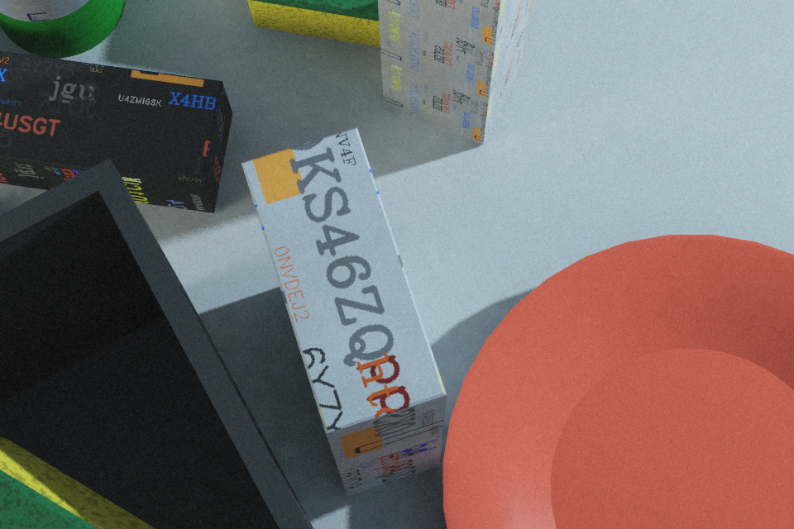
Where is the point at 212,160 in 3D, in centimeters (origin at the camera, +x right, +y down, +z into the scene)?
(-7.8, -4.4, 67.1)

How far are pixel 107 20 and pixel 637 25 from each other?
0.237m

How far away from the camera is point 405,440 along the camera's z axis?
22.46 inches

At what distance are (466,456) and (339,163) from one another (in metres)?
0.170

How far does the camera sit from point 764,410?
666mm

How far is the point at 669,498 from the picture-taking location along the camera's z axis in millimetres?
657

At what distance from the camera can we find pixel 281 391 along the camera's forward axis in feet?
2.213

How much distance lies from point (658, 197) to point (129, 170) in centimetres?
22.8

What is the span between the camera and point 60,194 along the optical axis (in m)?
0.520

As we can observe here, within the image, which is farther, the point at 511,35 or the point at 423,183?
the point at 423,183

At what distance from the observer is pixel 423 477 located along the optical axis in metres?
0.664

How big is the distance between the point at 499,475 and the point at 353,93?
0.183 meters

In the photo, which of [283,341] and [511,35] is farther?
[283,341]

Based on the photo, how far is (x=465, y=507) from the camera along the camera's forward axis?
0.641 meters

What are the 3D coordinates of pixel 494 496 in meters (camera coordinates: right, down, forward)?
(0.040, 0.094, 0.648)

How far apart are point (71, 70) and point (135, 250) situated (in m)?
0.182

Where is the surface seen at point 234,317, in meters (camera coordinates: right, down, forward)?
(-0.070, 0.023, 0.683)

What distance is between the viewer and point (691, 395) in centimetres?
66.8

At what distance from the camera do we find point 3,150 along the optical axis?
0.662 m

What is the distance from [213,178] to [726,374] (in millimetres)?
233
